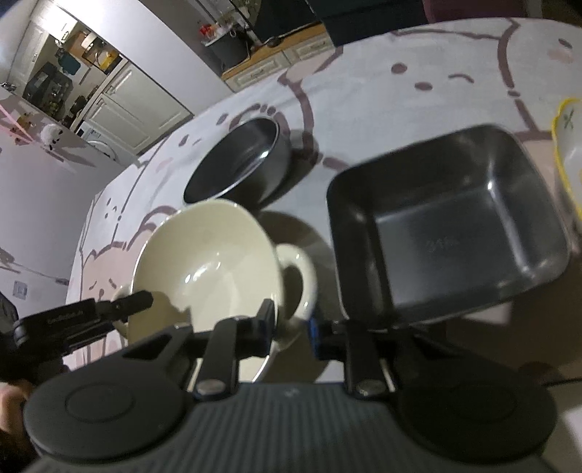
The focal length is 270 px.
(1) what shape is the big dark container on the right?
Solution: rectangular with rounded corners
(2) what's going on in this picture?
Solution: a black gripper is reaching over a table with a patterned covering, where there's a cream cup with a handle and some dark containers.
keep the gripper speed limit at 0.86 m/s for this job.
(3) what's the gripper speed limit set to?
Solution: the gripper speed limit is 0.86 m/s.
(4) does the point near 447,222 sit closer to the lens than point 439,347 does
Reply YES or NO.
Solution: NO.
